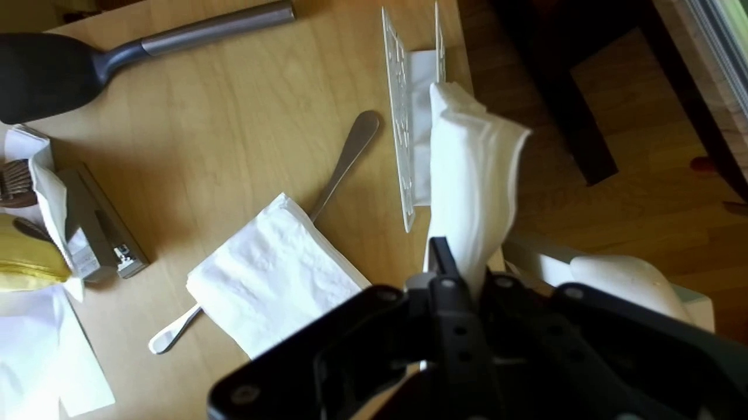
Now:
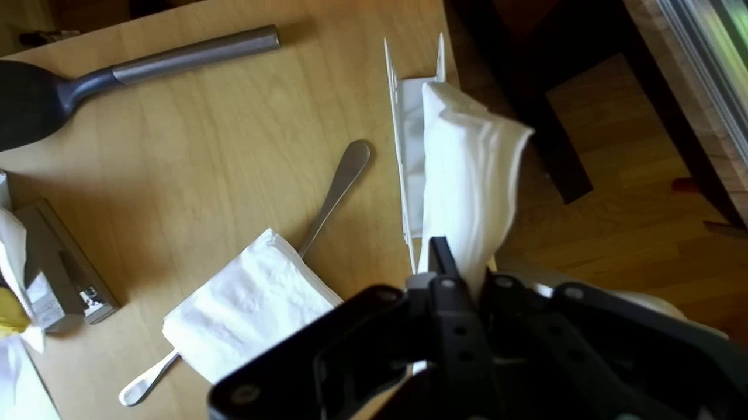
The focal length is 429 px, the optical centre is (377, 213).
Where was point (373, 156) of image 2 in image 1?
[382, 126]
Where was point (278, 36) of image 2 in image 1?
[293, 10]
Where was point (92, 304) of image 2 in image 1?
[125, 260]
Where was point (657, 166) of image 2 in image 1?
[688, 149]
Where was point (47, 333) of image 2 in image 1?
[85, 284]
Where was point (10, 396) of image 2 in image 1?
[54, 341]
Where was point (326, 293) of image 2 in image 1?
[335, 255]
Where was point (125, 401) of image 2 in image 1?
[154, 349]
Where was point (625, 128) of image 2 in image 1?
[656, 109]
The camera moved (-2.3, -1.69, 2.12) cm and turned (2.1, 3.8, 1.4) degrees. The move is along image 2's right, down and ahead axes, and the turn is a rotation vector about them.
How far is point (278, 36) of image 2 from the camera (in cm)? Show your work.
Same point in image 1: (293, 10)
Lens distortion: small
With the camera's turn undone = (293, 10) rotated by (-2.1, -3.8, -1.4) degrees = (260, 28)
Disparity in x = 260 - 278 = -18 px
Pixels from centre = 260 - 377 = -117 px
Depth = (focal length × move right - pixels from centre × move ahead) / disparity = (429 × (-2.3) - (-117) × 2.12) / (-18) = (-986.7 - (-248.04)) / (-18) = -738.66 / (-18) = 41.0 cm
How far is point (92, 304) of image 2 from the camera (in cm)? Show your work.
Same point in image 1: (125, 260)
Lens distortion: small
With the camera's turn undone = (125, 260) rotated by (-2.1, -3.8, -1.4) degrees = (85, 285)
Disparity in y = 285 - 304 = -19 px
Pixels from centre = 285 - 213 = 72 px
Depth = (focal length × move down - pixels from centre × move ahead) / disparity = (429 × (-1.69) - 72 × 2.12) / (-19) = (-725.01 - 152.64) / (-19) = -877.65 / (-19) = 46.2 cm
